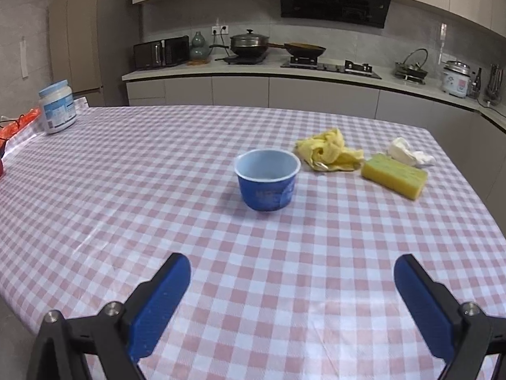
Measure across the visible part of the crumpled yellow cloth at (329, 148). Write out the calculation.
Physical size ≈ 7.1 cm
Opposite edges: (329, 129), (329, 171)
Apparent size = 171 - 129 = 42 px
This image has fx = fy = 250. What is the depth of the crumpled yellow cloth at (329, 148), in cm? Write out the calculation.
Distance from the camera = focal length * physical size / apparent size = 250 * 7.1 / 42 = 42.3 cm
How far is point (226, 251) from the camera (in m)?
0.267
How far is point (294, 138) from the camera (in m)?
0.518
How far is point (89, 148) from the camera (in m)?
0.462
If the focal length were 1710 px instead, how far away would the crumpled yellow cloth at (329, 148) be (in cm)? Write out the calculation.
Distance from the camera = focal length * physical size / apparent size = 1710 * 7.1 / 42 = 289.1 cm
